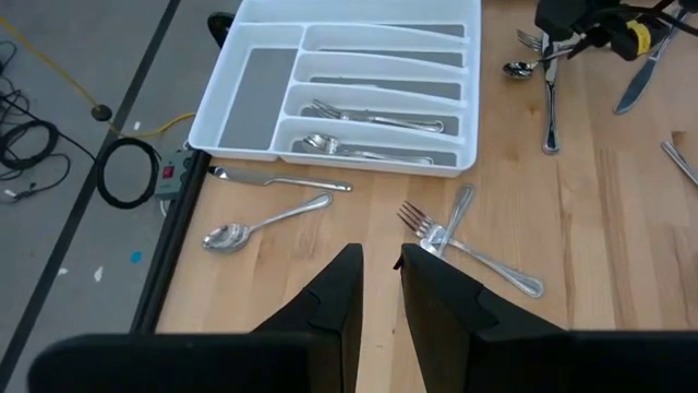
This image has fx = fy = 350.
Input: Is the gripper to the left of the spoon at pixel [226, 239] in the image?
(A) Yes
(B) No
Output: B
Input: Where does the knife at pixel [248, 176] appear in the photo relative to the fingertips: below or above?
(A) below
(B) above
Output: B
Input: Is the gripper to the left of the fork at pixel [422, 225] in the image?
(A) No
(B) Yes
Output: B
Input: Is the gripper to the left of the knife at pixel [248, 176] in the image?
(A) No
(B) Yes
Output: A
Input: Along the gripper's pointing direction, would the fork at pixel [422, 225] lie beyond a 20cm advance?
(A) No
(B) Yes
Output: B
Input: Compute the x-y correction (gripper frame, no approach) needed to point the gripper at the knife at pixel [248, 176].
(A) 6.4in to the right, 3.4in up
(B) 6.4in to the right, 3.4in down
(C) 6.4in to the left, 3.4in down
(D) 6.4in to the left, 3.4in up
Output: C
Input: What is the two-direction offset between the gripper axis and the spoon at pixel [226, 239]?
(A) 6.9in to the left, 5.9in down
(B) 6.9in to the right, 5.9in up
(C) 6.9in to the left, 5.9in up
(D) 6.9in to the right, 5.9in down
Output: A
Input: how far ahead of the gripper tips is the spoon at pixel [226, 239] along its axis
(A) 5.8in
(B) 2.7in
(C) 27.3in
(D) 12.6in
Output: D
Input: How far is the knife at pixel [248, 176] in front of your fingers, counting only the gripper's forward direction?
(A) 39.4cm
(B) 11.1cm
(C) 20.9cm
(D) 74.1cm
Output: A
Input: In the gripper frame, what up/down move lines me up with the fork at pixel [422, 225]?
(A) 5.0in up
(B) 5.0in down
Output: B
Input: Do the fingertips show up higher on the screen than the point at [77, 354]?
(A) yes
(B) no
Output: A
